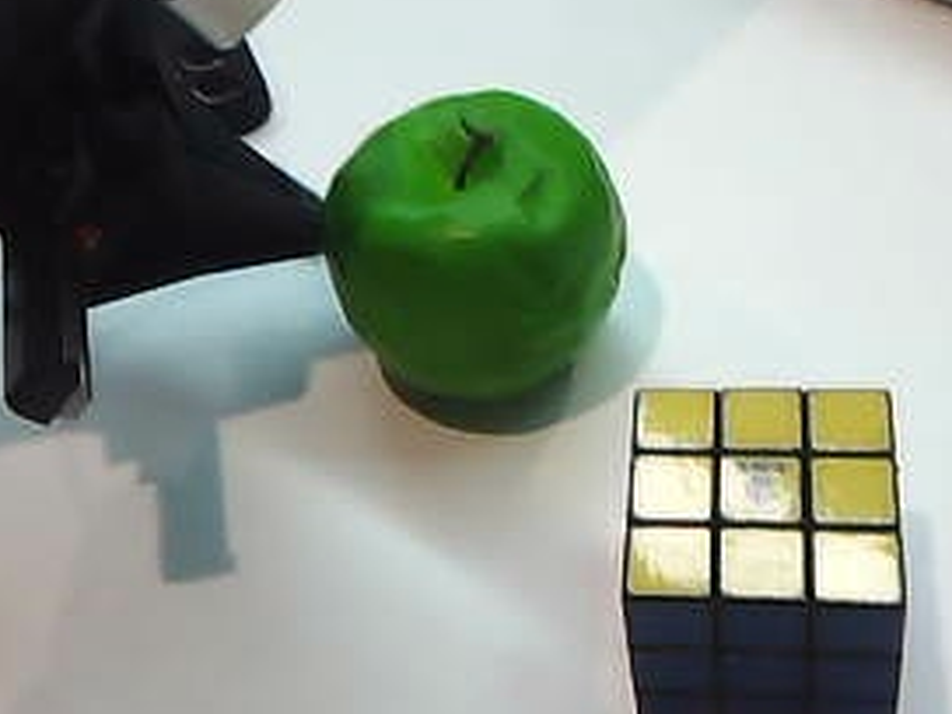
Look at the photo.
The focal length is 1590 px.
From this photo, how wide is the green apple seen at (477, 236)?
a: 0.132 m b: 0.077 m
b: 0.077 m
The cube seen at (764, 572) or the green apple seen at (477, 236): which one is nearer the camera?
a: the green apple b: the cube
b: the cube
